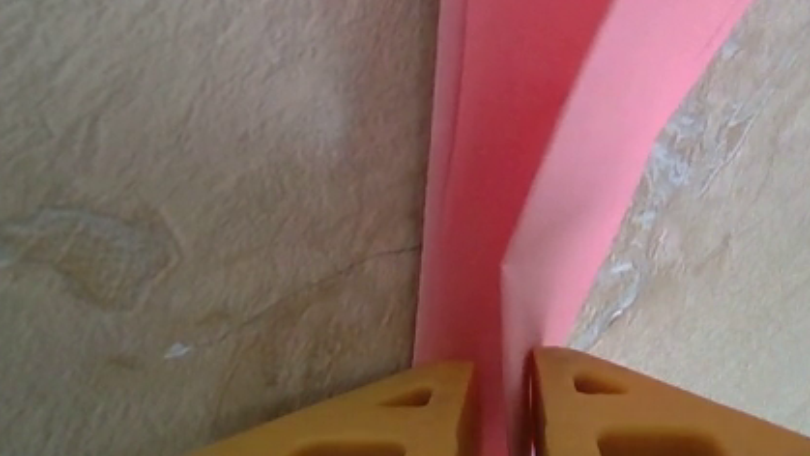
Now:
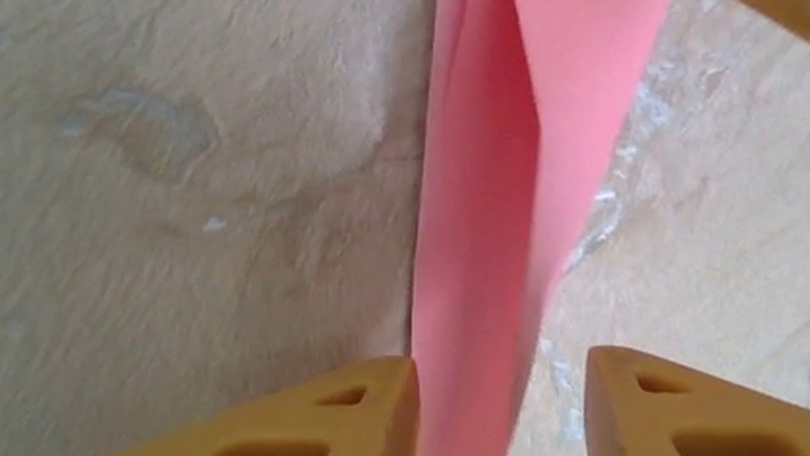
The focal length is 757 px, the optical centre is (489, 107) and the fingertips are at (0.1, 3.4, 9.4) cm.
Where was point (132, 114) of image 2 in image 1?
[72, 235]
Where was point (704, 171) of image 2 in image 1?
[726, 229]
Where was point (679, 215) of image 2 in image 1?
[700, 279]
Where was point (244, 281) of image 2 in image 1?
[217, 408]
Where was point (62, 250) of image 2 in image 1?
out of view
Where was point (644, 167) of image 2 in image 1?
[663, 232]
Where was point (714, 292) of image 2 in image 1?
[737, 355]
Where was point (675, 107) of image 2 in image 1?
[695, 165]
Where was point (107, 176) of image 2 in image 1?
[44, 310]
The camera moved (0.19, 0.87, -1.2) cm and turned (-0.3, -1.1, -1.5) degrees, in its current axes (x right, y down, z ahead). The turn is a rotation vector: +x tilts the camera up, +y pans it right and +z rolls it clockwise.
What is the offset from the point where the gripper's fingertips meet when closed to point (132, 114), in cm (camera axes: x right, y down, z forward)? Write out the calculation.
Match in image 1: (72, 235)
Lens distortion: small
Corrected for the turn = (72, 235) rotated by (0.3, 1.1, 1.5) degrees = (88, 219)
Shift in y = 219 - 114 = 105 px
Pixels from centre = 219 - 107 = 112 px
Depth = (focal length * move down - pixels from centre * move ahead) / shift = (757 * 0.87 - 112 * (-1.2)) / 105 = (658.59 - (-134.4)) / 105 = 792.99 / 105 = 7.6 cm
Right of the camera = (x - centre x) * depth / focal length = (132 - 489) * 7.6 / 757 = -3.6 cm
Down from the camera = (y - centre y) * depth / focal length = (114 - 107) * 7.6 / 757 = 0.1 cm
From the fingertips = (right, down, depth) - fingertips = (-3.6, 0.1, 7.6) - (0.1, 3.4, 9.4) = (-3.7, -3.3, -1.8) cm
If I closed now, would that point be between the fingertips? no
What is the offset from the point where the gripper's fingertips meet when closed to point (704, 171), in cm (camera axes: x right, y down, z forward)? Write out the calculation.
Match in image 1: (726, 229)
Lens distortion: small
Corrected for the turn = (726, 229) rotated by (0.3, 1.1, 1.5) degrees = (739, 232)
Shift in y = 232 - 171 = 61 px
Pixels from centre = 232 - 107 = 125 px
Depth = (focal length * move down - pixels from centre * move ahead) / shift = (757 * 0.87 - 125 * (-1.2)) / 61 = (658.59 - (-150)) / 61 = 808.59 / 61 = 13.3 cm
Right of the camera = (x - centre x) * depth / focal length = (704 - 489) * 13.3 / 757 = 3.8 cm
Down from the camera = (y - centre y) * depth / focal length = (171 - 107) * 13.3 / 757 = 1.1 cm
From the fingertips = (right, down, depth) - fingertips = (3.8, 1.1, 13.3) - (0.1, 3.4, 9.4) = (3.7, -2.3, 3.9) cm
If I closed now, would that point be between the fingertips? no
